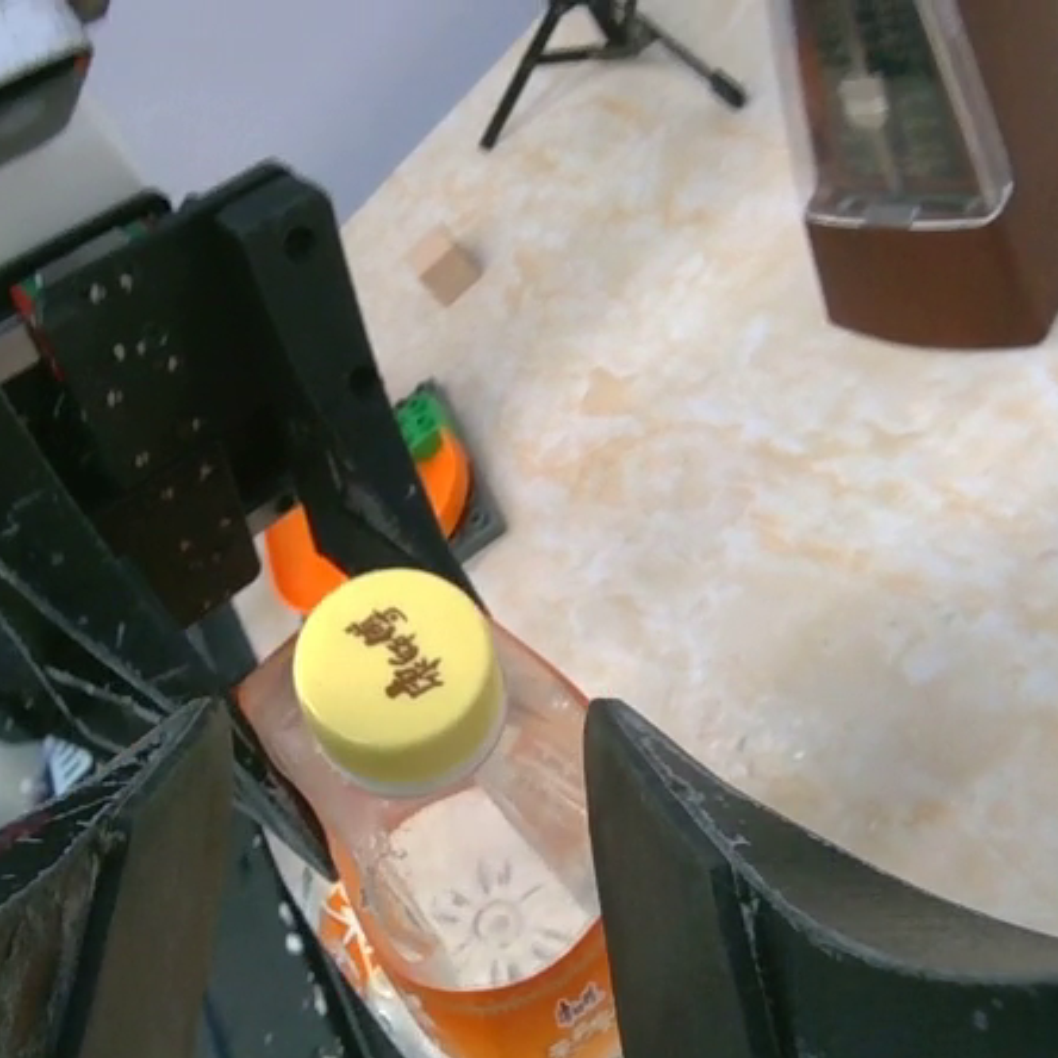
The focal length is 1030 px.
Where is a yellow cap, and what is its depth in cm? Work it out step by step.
Position in the image: (396, 666)
Opposite edges: (373, 572), (421, 784)
Size in pixels = √((421 − 373)² + (784 − 572)²) = 217 px
Real size ≈ 3.1 cm
Distance = focal length × real size / size in pixels = 1030 × 3.1 / 217 = 14.7 cm
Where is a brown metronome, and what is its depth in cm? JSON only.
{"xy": [966, 160], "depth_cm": 35.5}
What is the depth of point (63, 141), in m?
0.187
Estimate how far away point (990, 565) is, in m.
0.374
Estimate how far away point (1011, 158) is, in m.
0.356
